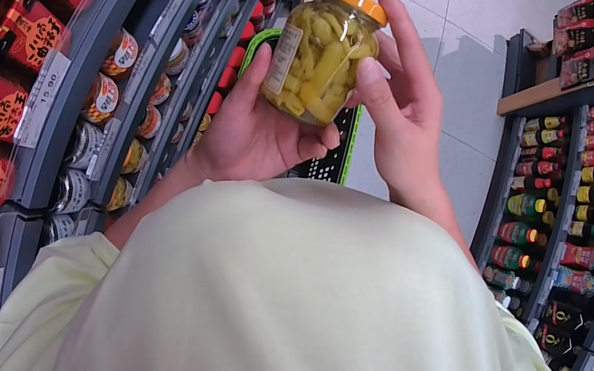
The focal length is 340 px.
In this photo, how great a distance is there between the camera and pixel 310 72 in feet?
0.679

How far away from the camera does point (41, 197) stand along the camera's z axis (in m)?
0.291

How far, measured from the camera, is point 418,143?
0.217 metres

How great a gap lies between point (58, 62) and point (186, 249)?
0.247 m

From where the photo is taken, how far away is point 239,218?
199 millimetres

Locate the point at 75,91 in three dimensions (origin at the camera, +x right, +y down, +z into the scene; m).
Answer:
(-0.229, -0.100, 0.290)

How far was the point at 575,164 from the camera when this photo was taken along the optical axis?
3.439 ft

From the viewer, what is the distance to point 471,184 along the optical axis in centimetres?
158.4

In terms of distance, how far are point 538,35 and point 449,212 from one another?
8.045 feet

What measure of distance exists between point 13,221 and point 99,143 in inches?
7.82

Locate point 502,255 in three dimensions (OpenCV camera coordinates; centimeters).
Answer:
(93.0, 31.1, 131.1)

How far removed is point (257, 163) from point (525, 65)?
1904 mm

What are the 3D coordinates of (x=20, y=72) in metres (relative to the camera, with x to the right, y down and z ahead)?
(-0.255, -0.107, 0.226)

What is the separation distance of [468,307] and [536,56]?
1937 millimetres

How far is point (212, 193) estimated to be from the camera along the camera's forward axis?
0.701 ft

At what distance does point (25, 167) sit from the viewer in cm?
27.4

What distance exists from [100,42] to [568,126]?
1695mm

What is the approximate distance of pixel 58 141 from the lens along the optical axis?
0.959 ft
